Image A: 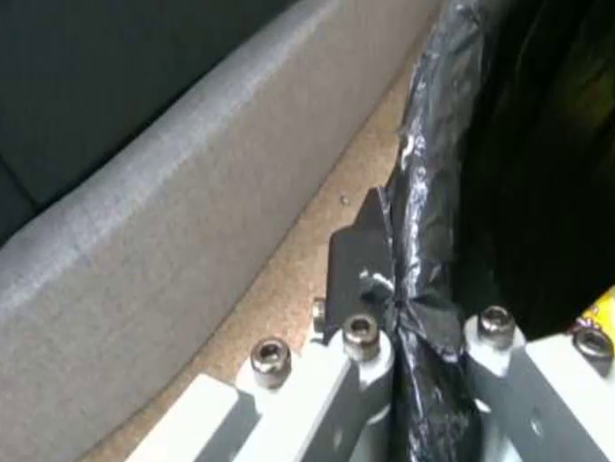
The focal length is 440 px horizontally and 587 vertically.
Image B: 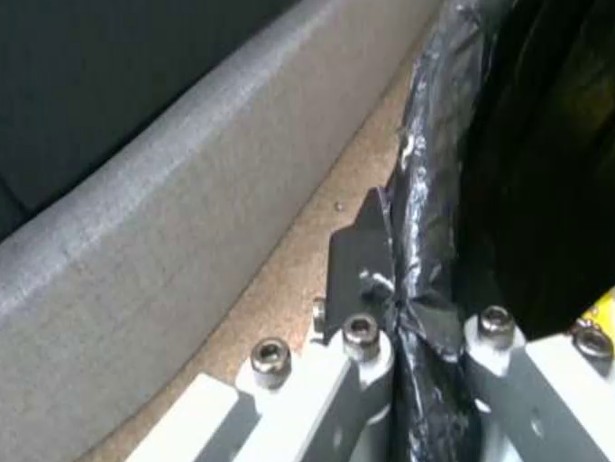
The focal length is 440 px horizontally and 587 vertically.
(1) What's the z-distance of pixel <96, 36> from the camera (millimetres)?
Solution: 303 mm.
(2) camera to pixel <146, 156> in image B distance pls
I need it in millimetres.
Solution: 349 mm.
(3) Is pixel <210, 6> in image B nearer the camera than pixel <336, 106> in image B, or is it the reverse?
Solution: Pixel <210, 6> in image B.
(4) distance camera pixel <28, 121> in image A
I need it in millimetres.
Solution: 294 mm.
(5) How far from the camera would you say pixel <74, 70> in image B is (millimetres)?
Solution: 303 mm.
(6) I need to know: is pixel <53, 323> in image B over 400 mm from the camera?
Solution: Nope.
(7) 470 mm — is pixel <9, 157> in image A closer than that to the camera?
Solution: Yep.
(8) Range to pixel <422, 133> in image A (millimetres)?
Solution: 122 mm.
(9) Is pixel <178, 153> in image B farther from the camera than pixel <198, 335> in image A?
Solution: Nope.
